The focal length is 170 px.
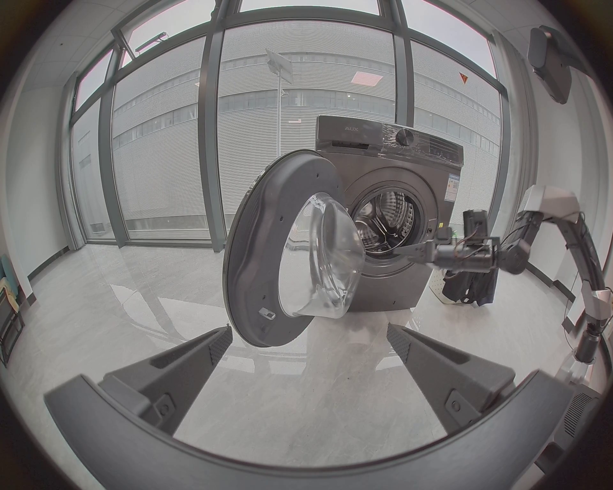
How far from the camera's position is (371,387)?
0.457 m

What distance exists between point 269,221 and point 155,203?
1837mm

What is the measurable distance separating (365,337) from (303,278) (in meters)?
0.595

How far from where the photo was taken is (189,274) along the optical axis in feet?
3.378

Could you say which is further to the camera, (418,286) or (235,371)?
(418,286)

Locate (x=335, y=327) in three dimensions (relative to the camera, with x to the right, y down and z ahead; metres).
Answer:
(0.135, 0.385, 0.721)

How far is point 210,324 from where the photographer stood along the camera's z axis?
2.259 ft

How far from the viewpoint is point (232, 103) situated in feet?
3.175

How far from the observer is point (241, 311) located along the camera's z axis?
0.217 metres

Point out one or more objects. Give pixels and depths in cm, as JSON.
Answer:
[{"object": "open door", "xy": [274, 250], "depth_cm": 24.0}]

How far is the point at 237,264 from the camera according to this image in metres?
0.210

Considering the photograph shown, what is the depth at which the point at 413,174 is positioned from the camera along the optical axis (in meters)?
0.504

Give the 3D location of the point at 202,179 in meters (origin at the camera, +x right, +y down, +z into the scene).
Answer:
(-0.780, -0.498, 1.085)

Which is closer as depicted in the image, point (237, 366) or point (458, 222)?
point (237, 366)

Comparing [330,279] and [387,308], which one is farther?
[387,308]

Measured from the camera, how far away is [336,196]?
0.414 m

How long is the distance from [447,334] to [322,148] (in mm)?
1015

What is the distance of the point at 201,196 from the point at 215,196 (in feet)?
0.607
